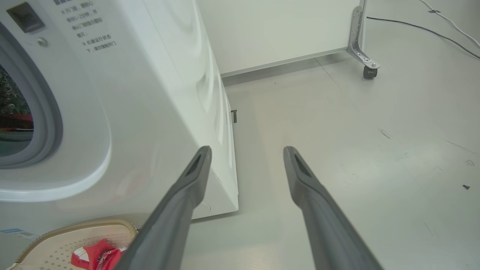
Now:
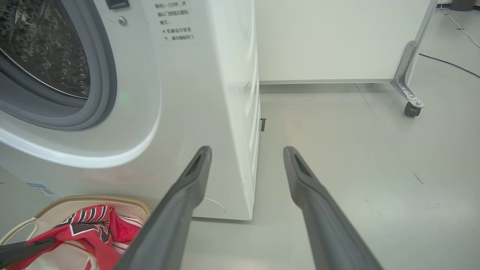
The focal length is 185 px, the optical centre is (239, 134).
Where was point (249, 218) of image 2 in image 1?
[236, 209]
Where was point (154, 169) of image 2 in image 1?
[124, 185]
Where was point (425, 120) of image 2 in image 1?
[383, 80]
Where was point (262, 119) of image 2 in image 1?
[233, 111]
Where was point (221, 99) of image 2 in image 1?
[167, 101]
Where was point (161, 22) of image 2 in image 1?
[78, 35]
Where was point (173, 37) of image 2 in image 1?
[95, 48]
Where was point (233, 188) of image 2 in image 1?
[209, 184]
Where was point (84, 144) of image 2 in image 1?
[46, 176]
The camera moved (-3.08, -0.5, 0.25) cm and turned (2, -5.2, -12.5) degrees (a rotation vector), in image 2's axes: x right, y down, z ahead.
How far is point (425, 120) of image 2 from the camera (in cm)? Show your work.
Same point in image 1: (383, 80)
Lens distortion: too large to triangulate
Estimated depth ≈ 63.0 cm
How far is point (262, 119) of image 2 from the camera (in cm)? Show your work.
Same point in image 1: (233, 111)
Lens distortion: small
Without the rotation = (233, 111) rotated by (-2, 5.2, 12.5) degrees = (254, 119)
Disparity in x = 254 - 262 = -8 px, too small to triangulate
Estimated depth ≈ 73.6 cm
